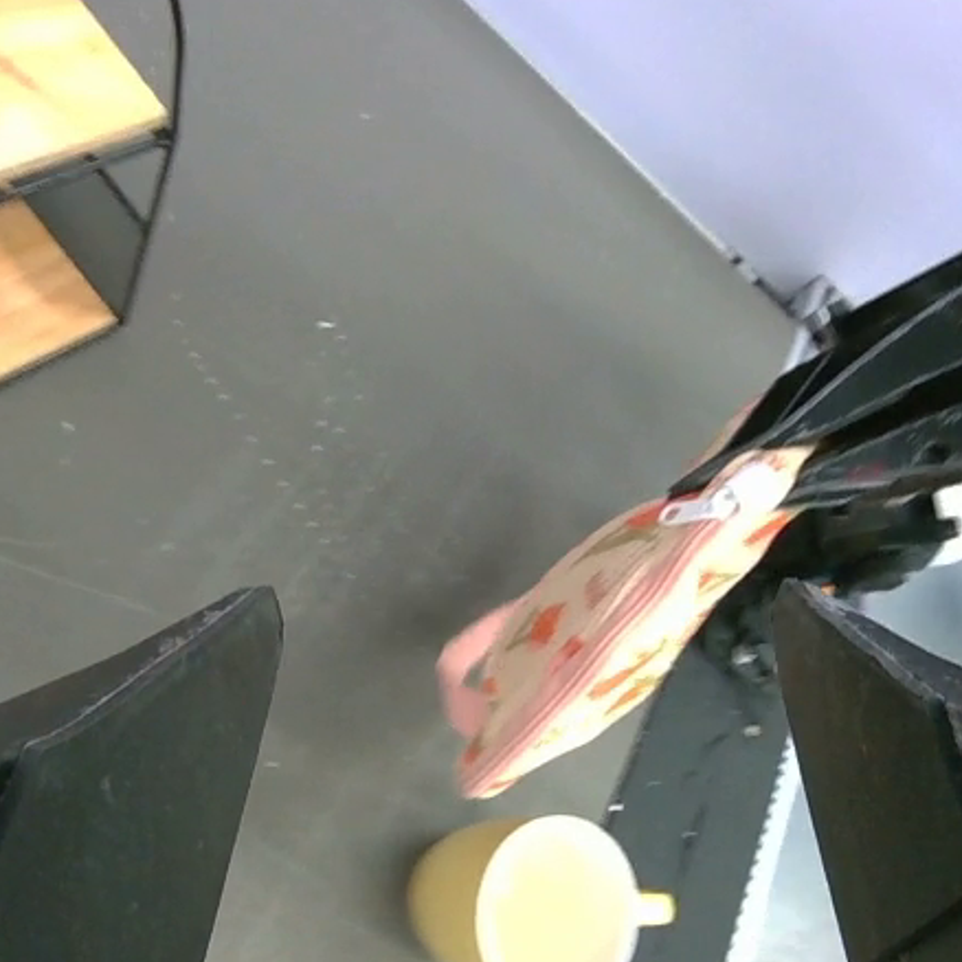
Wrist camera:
lateral offset of the yellow mug at pixel (532,910) from the gripper fingers?
=> 0.7 cm right
how far forward along the tool axis is the yellow mug at pixel (532,910) relative to the finger tips
=> 3.7 cm
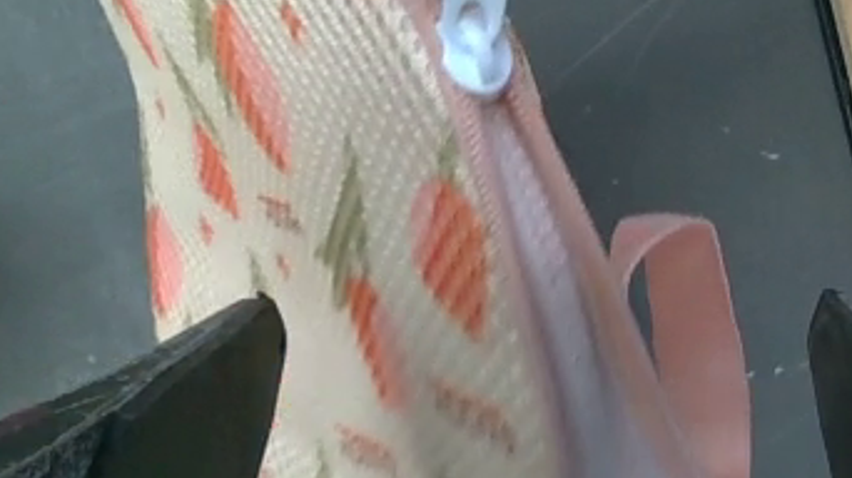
lateral offset of the bag at pixel (452,431) from the gripper fingers?
=> 1.2 cm left
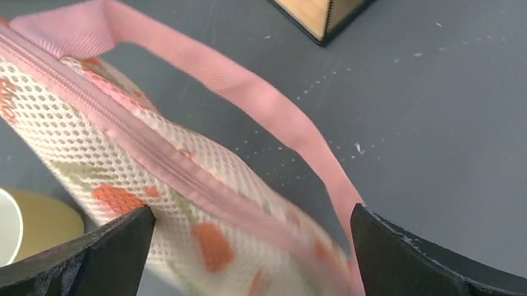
lateral offset of the pink strap at pixel (81,31) from the gripper fingers?
=> 6.9 cm left
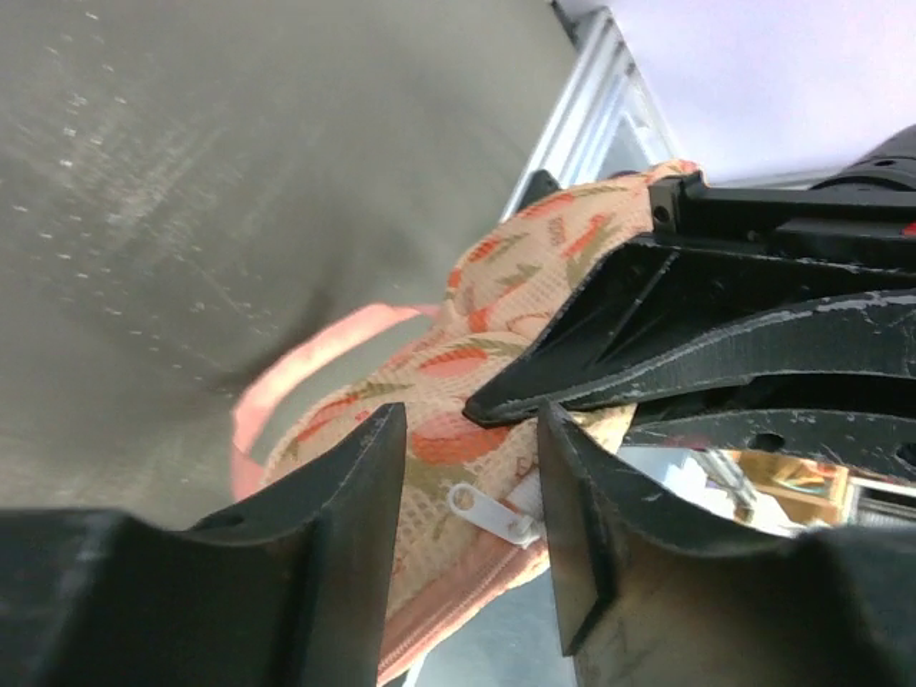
lateral offset of the pink strap at pixel (374,318) from the gripper fingers?
=> 7.1 cm left
